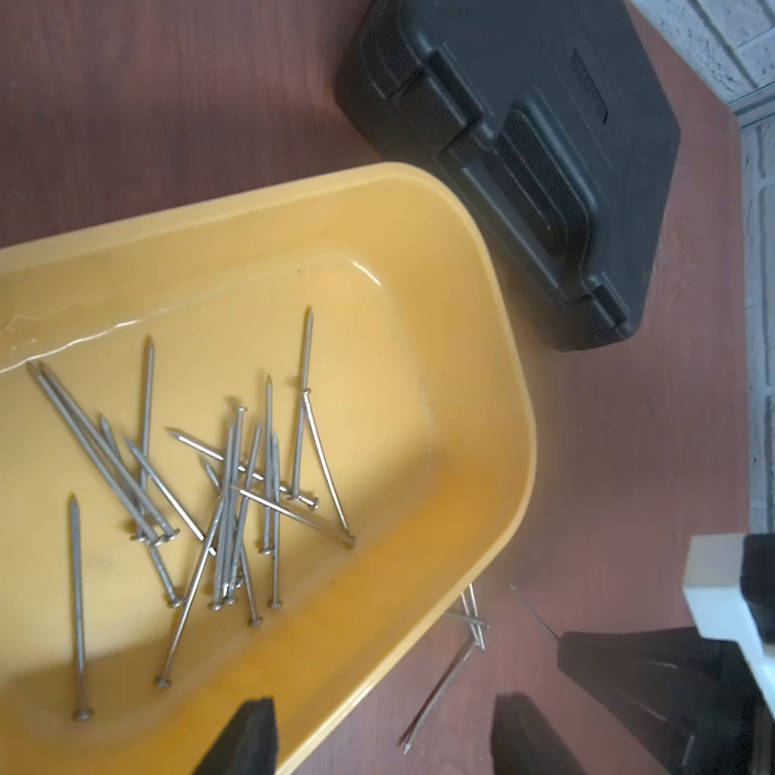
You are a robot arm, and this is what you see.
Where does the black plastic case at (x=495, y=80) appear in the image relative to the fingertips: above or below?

above

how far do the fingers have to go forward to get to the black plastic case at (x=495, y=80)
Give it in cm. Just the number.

21.9

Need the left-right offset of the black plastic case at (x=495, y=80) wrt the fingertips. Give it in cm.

5.2 right

